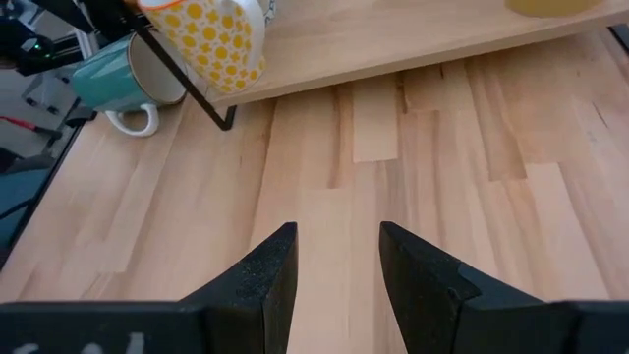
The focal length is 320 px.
<question>Were the two exactly the same model, which would appear tinier in this gripper's view, the white handle @ (114, 116) or the yellow mug @ (212, 29)? Answer in JSON.</question>
<answer>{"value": "the white handle"}</answer>
<question>Moving sideways at a steady speed, the white handle @ (114, 116) would exit the picture slowest by heading which way, left or right? Answer in JSON.</question>
<answer>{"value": "right"}</answer>
<question>With x counting up from the image's left edge, would assigning the white handle @ (114, 116)'s x to the yellow mug @ (212, 29) by mistake give an x that is too large or too small? Answer in JSON.</question>
<answer>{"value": "too small"}</answer>
<question>Which thirds line could the yellow mug @ (212, 29) reach without crossing the centre of the frame: right or left? Answer in JSON.</question>
<answer>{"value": "left"}</answer>
<question>If a point cloud filter discards everything nearer than a cutoff distance, which of the yellow mug @ (212, 29) or the white handle @ (114, 116) could survive while the other is cut? Answer in JSON.</question>
<answer>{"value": "the white handle"}</answer>
